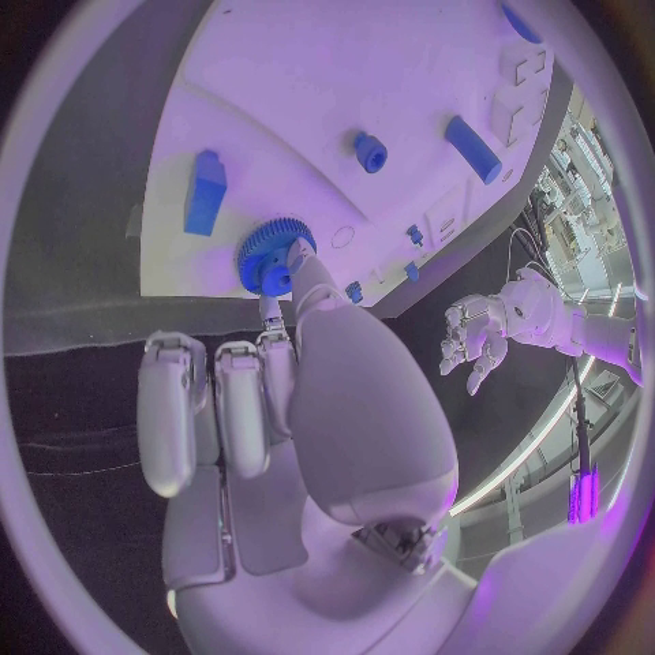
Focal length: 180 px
[request] I need the actual distance from the blue block at (206, 191) to the surface at (466, 171), not the on-screen one. Answer in cm.
[reply] 22.7
[request] I need the actual distance from the surface at (461, 240) to the surface at (392, 285), not the on-screen one. Answer in cm.
[reply] 18.7
[request] I need the actual distance from the surface at (448, 264) to the surface at (206, 247), not the on-screen one. Answer in cm.
[reply] 54.2
[request] I need the actual distance from the surface at (437, 178) to the surface at (393, 168), not the on-screen one. Answer in cm.
[reply] 7.4
[request] The blue block at (206, 191) is how far from the camera? Answer in cm.
[reply] 5.2
[request] Which is the far one, the surface at (461, 240) or the surface at (437, 178)?
[reply] surface at (461, 240)
[request] Which is nearest the camera out of the surface at (466, 171) and the surface at (393, 168)?
[reply] surface at (393, 168)
